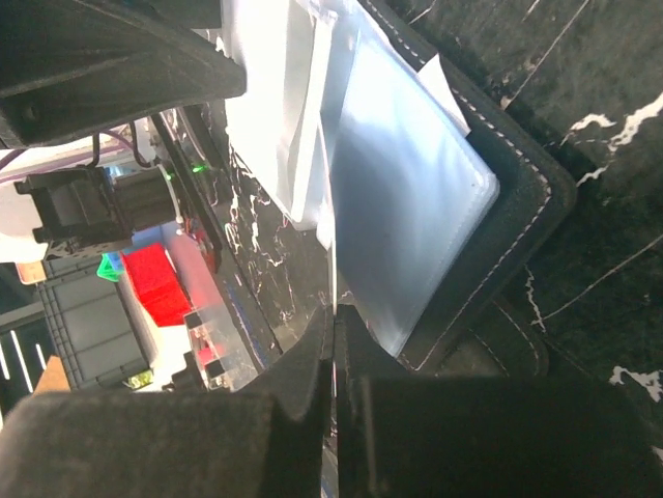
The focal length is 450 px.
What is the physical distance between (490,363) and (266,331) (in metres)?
0.287

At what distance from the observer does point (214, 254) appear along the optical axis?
1.505 feet

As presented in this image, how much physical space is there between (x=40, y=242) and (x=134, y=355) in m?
2.137

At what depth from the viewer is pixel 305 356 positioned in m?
0.094

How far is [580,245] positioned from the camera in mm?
91

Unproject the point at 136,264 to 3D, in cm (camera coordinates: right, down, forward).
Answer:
(-38.6, 3.0, 89.6)

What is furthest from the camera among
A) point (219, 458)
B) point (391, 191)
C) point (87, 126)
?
point (87, 126)

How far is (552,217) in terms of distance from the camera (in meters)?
0.086

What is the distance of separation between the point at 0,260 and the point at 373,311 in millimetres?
386

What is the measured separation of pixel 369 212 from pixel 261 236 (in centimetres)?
16.7

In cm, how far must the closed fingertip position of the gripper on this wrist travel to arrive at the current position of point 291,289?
13.5

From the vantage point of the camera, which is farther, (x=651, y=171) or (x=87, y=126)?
(x=87, y=126)

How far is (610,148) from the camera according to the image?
0.078 m

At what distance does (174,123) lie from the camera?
1.432ft

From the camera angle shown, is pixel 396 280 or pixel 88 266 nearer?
pixel 396 280

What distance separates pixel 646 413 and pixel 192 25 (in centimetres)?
20.0

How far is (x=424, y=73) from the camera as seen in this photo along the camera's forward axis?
0.337ft

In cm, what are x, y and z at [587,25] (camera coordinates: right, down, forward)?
(4.3, -3.8, 7.5)

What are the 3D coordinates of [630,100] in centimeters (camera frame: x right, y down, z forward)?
(5.0, -2.5, 7.3)

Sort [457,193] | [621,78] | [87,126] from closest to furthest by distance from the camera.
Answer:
1. [621,78]
2. [457,193]
3. [87,126]

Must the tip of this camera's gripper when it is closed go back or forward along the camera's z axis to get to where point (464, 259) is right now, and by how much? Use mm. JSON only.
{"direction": "back", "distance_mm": 40}

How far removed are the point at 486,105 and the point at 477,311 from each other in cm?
5.0

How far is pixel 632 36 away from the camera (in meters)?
0.070

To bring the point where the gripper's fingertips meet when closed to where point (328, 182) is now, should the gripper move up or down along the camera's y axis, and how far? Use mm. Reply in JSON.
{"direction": "up", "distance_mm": 44}

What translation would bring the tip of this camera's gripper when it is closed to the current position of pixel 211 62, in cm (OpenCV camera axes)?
(-4.5, -8.8, 1.5)

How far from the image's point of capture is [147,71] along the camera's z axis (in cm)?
16.1

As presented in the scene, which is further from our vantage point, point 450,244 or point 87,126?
point 87,126
